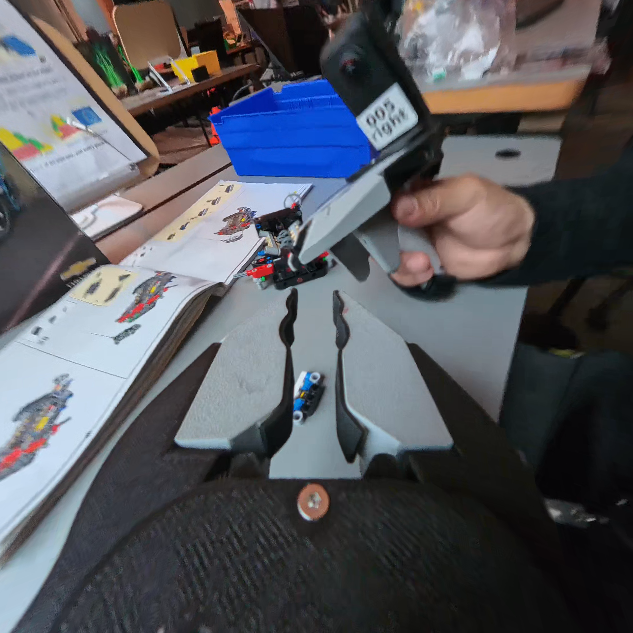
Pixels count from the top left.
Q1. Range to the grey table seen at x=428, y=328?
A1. 9.0 inches

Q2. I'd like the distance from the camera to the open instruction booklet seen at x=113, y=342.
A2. 10.0 inches

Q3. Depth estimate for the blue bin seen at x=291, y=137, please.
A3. 17.0 inches

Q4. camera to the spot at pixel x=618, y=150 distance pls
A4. 66.1 inches

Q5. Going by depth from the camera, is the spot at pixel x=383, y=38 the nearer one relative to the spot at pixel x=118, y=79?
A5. Yes

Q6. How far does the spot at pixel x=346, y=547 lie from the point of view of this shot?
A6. 1.7 inches

